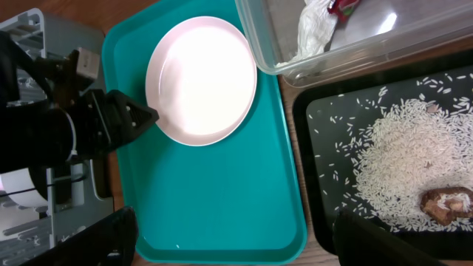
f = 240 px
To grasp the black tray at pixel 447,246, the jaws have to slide right.
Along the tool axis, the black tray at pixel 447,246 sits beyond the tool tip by 0.105 metres.
